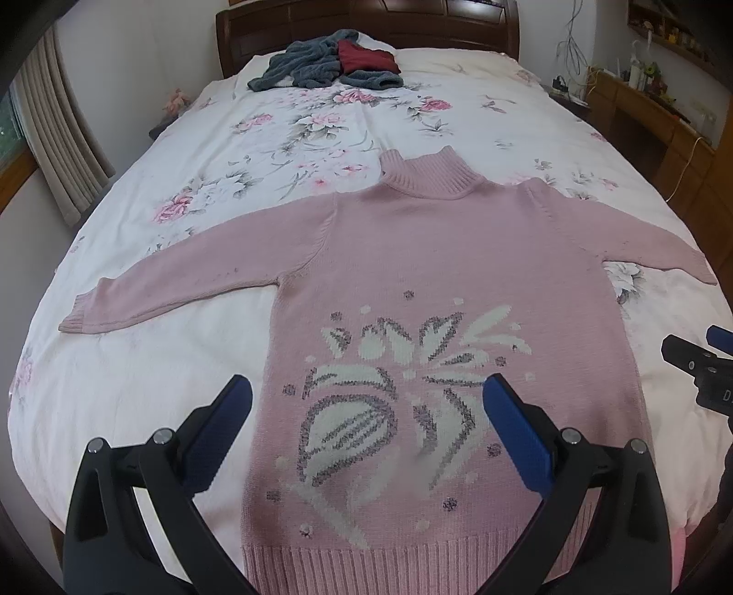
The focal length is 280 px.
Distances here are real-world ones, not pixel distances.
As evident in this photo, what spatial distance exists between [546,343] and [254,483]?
1.036ft

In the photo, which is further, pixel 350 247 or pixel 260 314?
pixel 350 247

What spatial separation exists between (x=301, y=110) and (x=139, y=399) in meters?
0.81

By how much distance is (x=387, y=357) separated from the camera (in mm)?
265

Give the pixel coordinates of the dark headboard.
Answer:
(366,23)

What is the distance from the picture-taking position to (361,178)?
45.4cm

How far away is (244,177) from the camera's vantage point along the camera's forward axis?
487 mm

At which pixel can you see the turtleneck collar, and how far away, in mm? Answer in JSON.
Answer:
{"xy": [430, 176], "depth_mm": 446}

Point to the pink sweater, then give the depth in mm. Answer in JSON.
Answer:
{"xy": [449, 274], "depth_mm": 321}

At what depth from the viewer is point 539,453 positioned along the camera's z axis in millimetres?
61

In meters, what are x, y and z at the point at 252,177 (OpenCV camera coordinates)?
(-0.228, -0.244, 0.484)

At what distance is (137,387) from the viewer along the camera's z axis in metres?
0.24

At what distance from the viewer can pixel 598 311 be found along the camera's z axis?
255 millimetres

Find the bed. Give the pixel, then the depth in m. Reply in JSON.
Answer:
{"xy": [137, 389], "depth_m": 0.240}

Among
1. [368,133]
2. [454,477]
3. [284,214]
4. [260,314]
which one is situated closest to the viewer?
[454,477]

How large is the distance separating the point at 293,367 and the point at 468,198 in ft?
1.17

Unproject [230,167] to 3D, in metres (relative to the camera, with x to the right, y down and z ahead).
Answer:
(-0.307, -0.298, 0.520)

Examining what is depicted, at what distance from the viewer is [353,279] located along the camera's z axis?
0.33 meters

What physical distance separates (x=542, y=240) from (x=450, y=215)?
141 mm

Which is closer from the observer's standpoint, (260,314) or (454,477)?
(454,477)

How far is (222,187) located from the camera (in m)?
0.47
